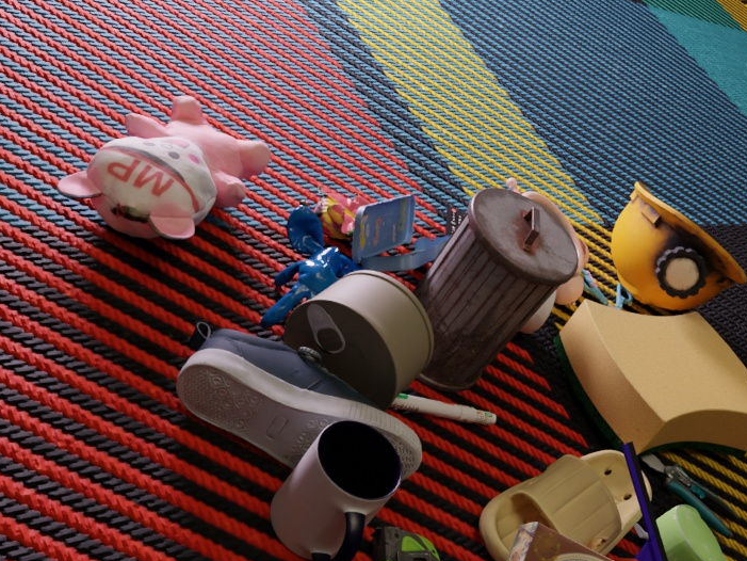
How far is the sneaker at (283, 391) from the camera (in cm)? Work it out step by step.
Edge pixels: (190, 340), (420, 465)
Real span parallel to the image plane ≈ 23.9 cm
Span in the image = sqrt((420 - 190)^2 + (465 - 340)^2) = 262 px
Focal length ≈ 980 px
Depth = focal length * real span / span in the image = 980 * 23.9 / 262 = 89.4 cm
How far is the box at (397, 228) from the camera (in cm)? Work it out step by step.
Edge pixels: (352, 237), (448, 237)
Real span parallel to the image plane ≈ 11.0 cm
Span in the image = 448 - 352 = 96 px
Depth = focal length * real span / span in the image = 980 * 11.0 / 96 = 112.3 cm
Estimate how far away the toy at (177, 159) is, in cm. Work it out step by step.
Edge pixels: (124, 117), (242, 201)
Real span parallel to the image plane ≈ 14.9 cm
Span in the image = sqrt((242 - 124)^2 + (201 - 117)^2) = 145 px
Depth = focal length * real span / span in the image = 980 * 14.9 / 145 = 100.7 cm
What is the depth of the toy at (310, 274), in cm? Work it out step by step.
Edge pixels: (260, 325), (352, 260)
Real span parallel to the image plane ≈ 11.9 cm
Span in the image = sqrt((352 - 260)^2 + (325 - 260)^2) = 113 px
Depth = focal length * real span / span in the image = 980 * 11.9 / 113 = 103.2 cm
